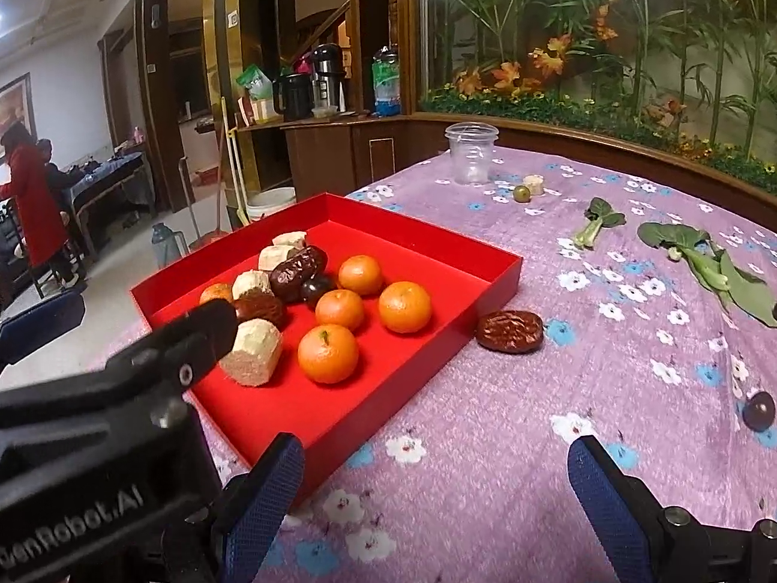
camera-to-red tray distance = 30.8 cm
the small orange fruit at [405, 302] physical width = 3.4 cm
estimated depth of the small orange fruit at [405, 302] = 23.7 cm
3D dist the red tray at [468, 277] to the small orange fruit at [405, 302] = 8.9 cm
